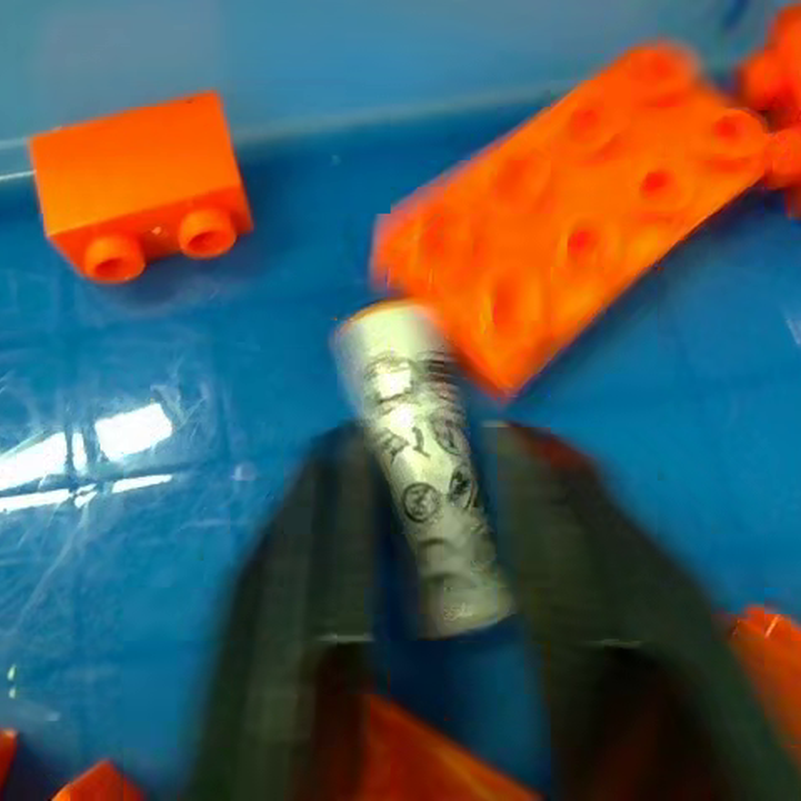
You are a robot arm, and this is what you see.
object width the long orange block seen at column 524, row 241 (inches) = 1.2
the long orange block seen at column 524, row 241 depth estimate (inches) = 4.1
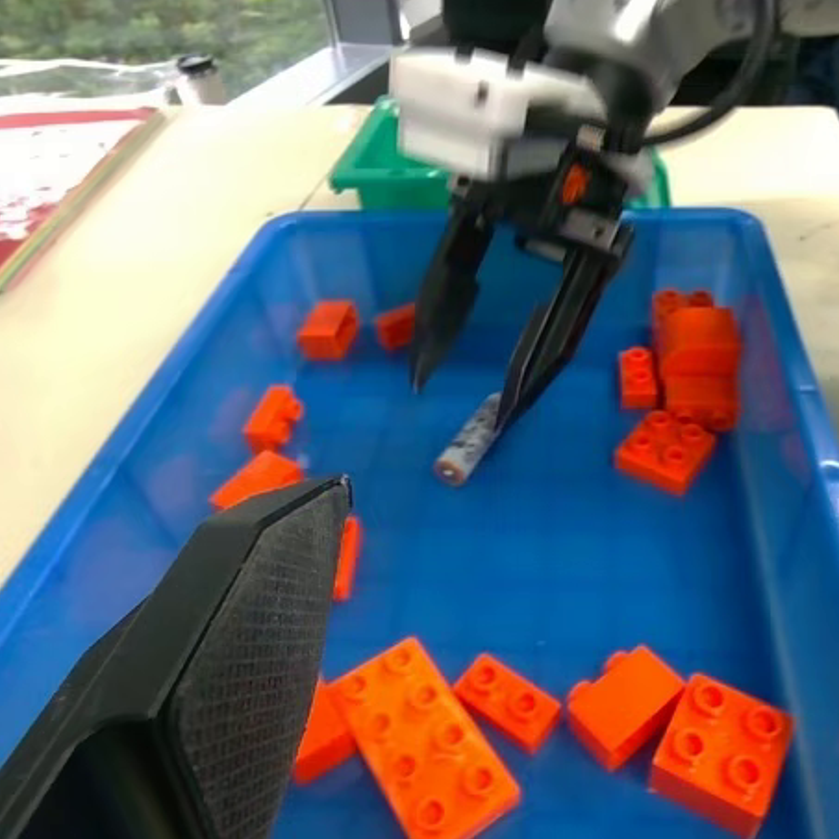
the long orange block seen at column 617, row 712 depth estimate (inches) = 8.1
